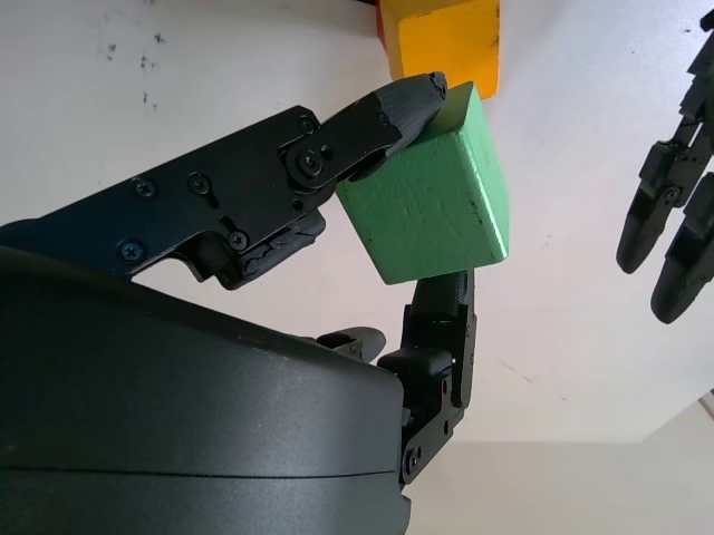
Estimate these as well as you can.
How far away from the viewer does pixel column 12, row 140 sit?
30.3 cm

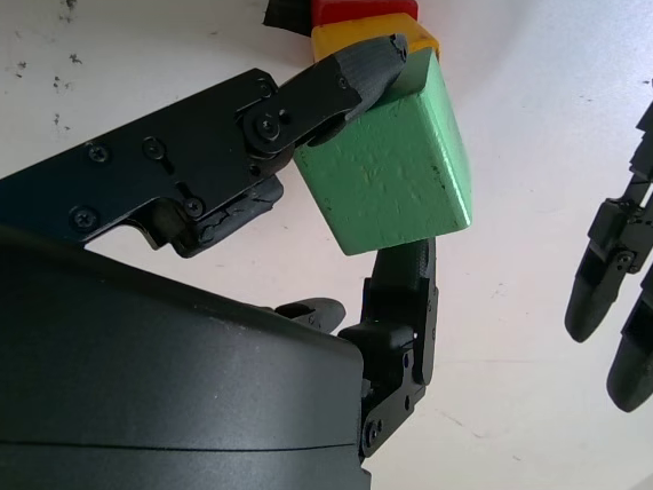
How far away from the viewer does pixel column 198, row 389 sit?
6.3 cm

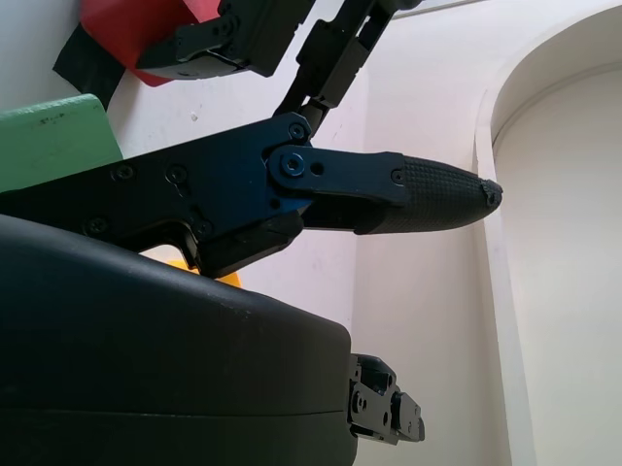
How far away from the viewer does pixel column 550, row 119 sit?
99.4 cm

